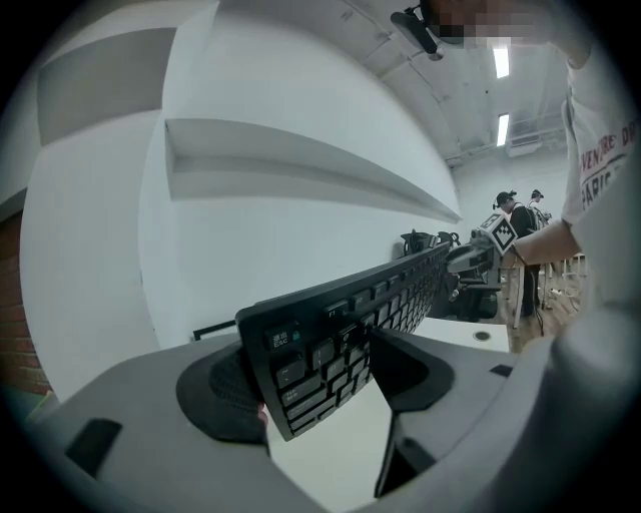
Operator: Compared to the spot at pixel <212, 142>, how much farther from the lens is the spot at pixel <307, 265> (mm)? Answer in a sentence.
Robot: With the spot at pixel <212, 142> set to zero depth, the spot at pixel <307, 265> sits at 238 millimetres.
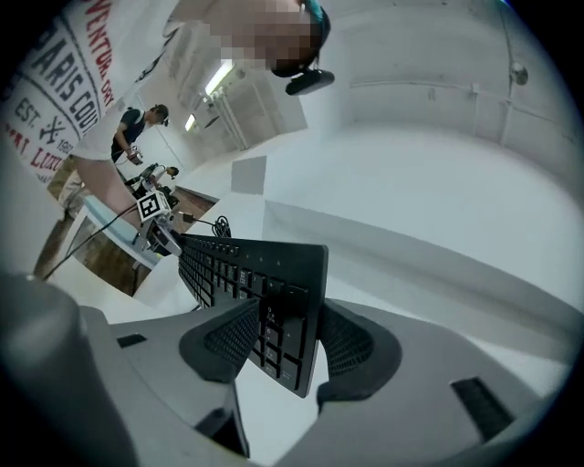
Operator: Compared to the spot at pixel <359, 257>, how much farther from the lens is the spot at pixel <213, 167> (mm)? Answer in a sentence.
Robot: With the spot at pixel <359, 257> set to zero depth, the spot at pixel <213, 167> sits at 1781 millimetres.
